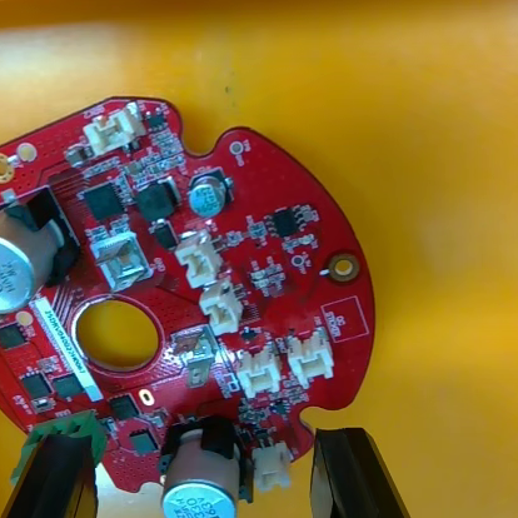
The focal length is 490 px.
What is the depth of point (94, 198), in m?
0.095
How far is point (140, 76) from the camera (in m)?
0.099
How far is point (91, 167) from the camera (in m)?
0.094
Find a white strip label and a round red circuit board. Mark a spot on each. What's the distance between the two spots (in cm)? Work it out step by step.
White strip label: pixel (66, 348), depth ≈ 10.8 cm
Round red circuit board: pixel (160, 302), depth ≈ 10.1 cm
Gap across the image ≈ 2.4 cm
Depth gap = 10.8 − 10.1 = 0.7 cm
Total distance = √(gap across the image² + depth gap²) = √(2.4² + 0.7²) = 2.5 cm
